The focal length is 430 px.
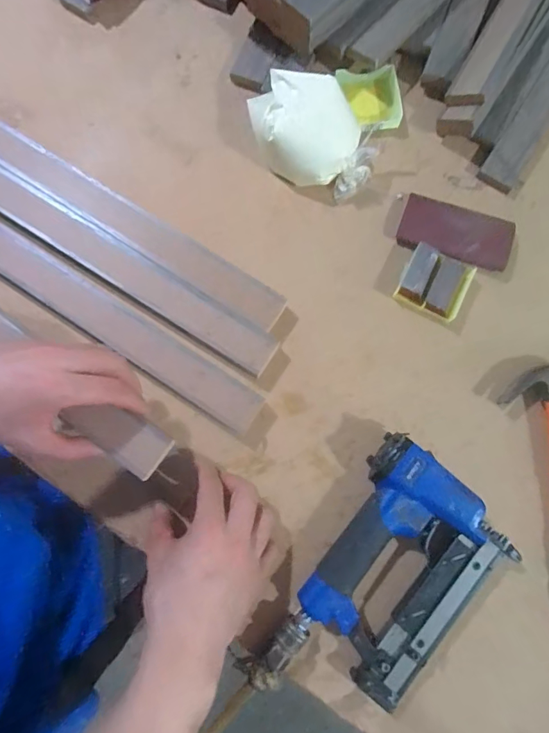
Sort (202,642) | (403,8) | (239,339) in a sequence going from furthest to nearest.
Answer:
1. (403,8)
2. (239,339)
3. (202,642)

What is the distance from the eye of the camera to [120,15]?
19.68 inches

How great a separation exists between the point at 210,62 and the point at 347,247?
27.7 centimetres

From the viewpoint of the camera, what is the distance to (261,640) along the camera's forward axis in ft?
1.253

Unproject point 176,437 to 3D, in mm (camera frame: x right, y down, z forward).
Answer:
(-95, 69, 411)

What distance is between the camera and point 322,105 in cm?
41.9

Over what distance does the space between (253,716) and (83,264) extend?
1.315 meters

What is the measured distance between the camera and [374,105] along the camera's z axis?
1.584ft

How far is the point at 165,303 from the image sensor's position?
0.419 metres

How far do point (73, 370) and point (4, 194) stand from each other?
0.242 m

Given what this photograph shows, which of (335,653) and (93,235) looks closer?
(335,653)

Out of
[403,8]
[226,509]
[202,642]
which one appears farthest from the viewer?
[403,8]

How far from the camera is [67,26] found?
0.498 metres

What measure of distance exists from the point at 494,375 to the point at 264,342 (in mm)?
234

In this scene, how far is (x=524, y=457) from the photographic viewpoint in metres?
0.408

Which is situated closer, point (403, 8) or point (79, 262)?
point (79, 262)

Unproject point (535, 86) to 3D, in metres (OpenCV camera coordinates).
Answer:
(0.292, -0.312, 0.474)

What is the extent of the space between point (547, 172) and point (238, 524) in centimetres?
49.6

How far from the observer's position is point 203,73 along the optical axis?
0.492 metres

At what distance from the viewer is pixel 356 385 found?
42.7 cm

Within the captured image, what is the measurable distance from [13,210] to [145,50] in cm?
24.9

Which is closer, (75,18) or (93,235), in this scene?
(93,235)

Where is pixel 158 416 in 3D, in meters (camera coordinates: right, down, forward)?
(-0.113, 0.049, 0.411)
